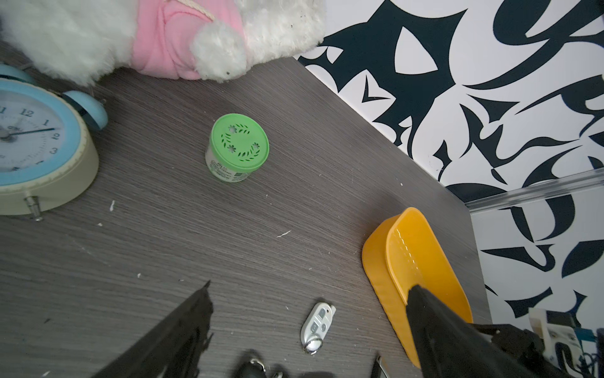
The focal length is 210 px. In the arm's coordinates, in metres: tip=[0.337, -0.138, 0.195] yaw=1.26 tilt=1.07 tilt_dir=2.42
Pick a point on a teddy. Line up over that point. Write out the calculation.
Teddy: pixel (192, 40)
Where the gripper would land: (208, 299)
Offset right in the image ≈ -0.079 m
Offset up in the image ≈ 0.206 m
Image right, in the arm's axes = (cos(yaw), sin(yaw)) = (cos(1.26), sin(1.26)) = (0.306, 0.952)
Image up, in the arm's axes = (-sin(yaw), cos(yaw)) = (-0.952, 0.306)
Move = offset right * image right + offset up * image up = -0.079 * (0.306, 0.952) + 0.206 * (-0.952, 0.306) = (-0.220, -0.012) m
Goal = tip + move = (0.337, -0.138) + (-0.220, -0.012) = (0.117, -0.150) m
Length of the move = sqrt((-0.220)^2 + (-0.012)^2) = 0.220 m
Lined up before the move (within 0.02 m)? 0.220 >= 0.02, so no
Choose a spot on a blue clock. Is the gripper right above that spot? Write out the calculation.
Blue clock: pixel (57, 133)
Where the gripper would land: (208, 299)
Offset right in the image ≈ -0.140 m
Offset up in the image ≈ 0.105 m
Image right, in the arm's axes = (cos(yaw), sin(yaw)) = (cos(1.26), sin(1.26)) = (0.306, 0.952)
Image up, in the arm's axes = (-sin(yaw), cos(yaw)) = (-0.952, 0.306)
Move = offset right * image right + offset up * image up = -0.140 * (0.306, 0.952) + 0.105 * (-0.952, 0.306) = (-0.143, -0.101) m
Goal = tip + move = (0.337, -0.138) + (-0.143, -0.101) = (0.194, -0.239) m
Length of the move = sqrt((-0.143)^2 + (-0.101)^2) = 0.175 m
Lined up (within 0.02 m)? 0.175 >= 0.02, so no
